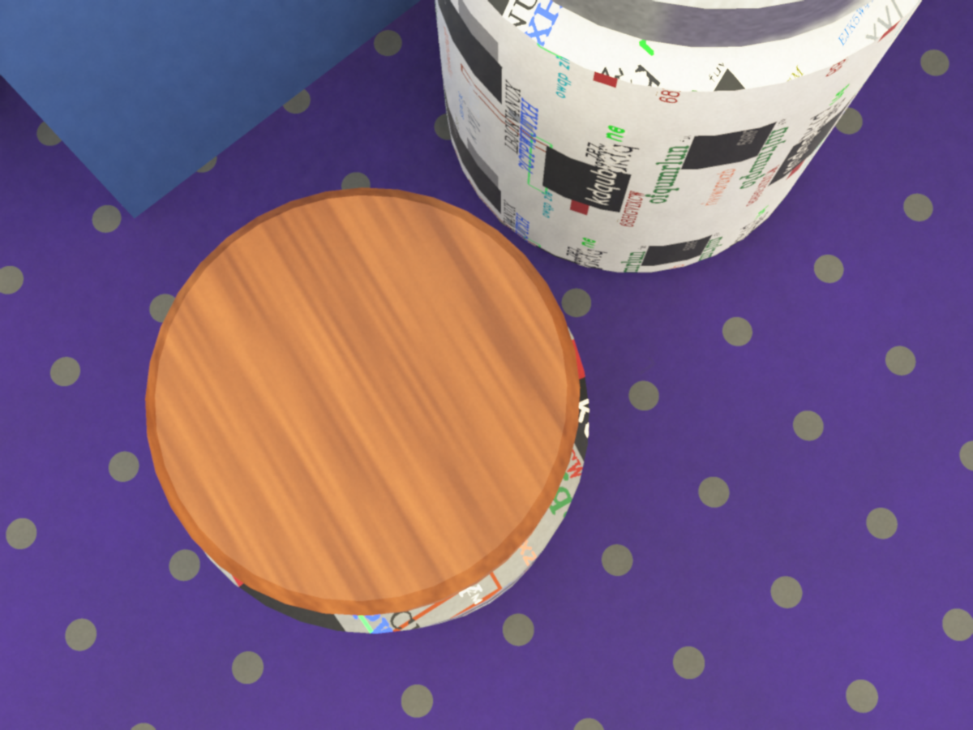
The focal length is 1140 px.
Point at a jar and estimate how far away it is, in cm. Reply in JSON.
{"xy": [368, 410], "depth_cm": 16.4}
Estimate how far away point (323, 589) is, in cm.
15.9
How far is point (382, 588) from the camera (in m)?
0.159
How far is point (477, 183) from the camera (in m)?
0.262
